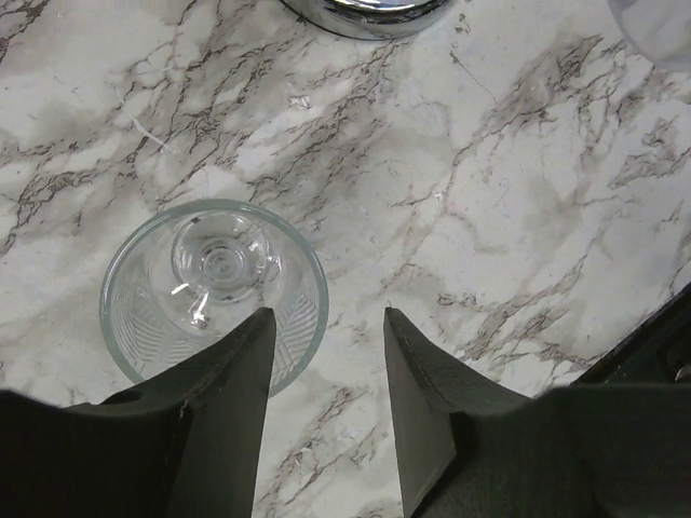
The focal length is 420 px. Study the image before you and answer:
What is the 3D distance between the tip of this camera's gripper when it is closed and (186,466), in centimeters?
8.6

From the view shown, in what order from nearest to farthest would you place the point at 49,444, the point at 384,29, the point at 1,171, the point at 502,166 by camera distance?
1. the point at 49,444
2. the point at 1,171
3. the point at 384,29
4. the point at 502,166

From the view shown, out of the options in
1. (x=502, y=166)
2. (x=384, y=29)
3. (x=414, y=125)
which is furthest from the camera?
(x=502, y=166)

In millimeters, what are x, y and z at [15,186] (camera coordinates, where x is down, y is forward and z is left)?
(-38, 205, 164)

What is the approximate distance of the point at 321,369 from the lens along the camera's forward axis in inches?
10.41

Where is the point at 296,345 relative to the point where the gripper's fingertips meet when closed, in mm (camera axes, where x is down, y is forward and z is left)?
(31, 110, 26)

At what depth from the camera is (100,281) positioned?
22.2 centimetres

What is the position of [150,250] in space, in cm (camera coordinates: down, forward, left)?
(-0.7, 22.3, 10.5)

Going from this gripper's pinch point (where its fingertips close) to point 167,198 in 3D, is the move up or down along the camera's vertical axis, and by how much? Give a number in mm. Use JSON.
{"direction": "up", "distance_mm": 54}

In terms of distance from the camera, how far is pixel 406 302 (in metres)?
0.273

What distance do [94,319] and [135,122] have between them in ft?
0.349

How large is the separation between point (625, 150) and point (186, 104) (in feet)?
0.966

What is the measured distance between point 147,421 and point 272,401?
8.52 inches

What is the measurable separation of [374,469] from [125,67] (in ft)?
0.927

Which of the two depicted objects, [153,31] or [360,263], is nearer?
[153,31]

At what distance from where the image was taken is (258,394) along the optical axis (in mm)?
117

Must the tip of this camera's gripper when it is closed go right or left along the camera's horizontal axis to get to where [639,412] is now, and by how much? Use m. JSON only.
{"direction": "right", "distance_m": 0.029}

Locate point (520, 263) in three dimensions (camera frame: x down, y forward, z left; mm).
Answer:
(0, 292, -119)

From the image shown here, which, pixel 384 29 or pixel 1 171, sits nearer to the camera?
pixel 1 171

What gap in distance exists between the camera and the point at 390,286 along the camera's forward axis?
268mm

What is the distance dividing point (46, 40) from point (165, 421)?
223 mm

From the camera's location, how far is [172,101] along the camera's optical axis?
0.714 feet

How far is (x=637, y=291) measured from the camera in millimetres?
326

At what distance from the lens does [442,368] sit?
0.092 metres

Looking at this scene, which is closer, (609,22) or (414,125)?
(414,125)

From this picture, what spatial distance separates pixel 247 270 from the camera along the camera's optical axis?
9.43 inches

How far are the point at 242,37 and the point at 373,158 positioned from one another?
3.75 inches
